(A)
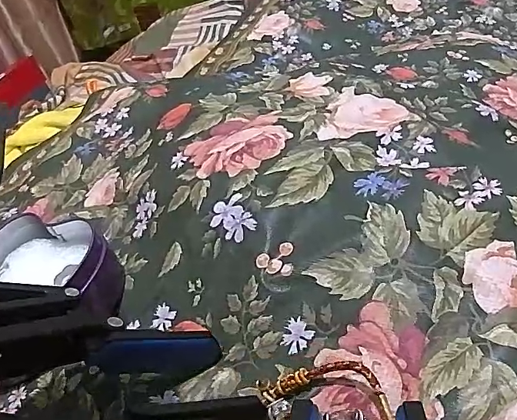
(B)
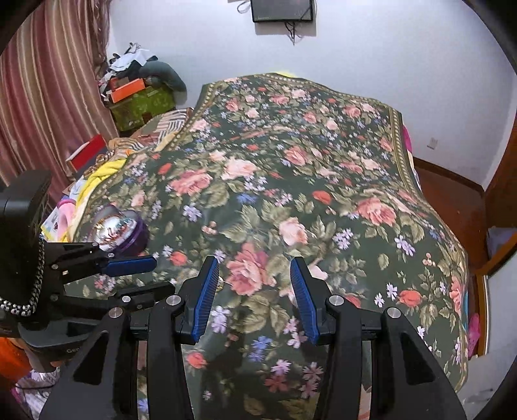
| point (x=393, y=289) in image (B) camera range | 131 mm |
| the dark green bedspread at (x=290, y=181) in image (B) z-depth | 283 mm |
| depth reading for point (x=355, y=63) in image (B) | 914 mm |
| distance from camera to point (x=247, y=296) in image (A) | 210 mm |
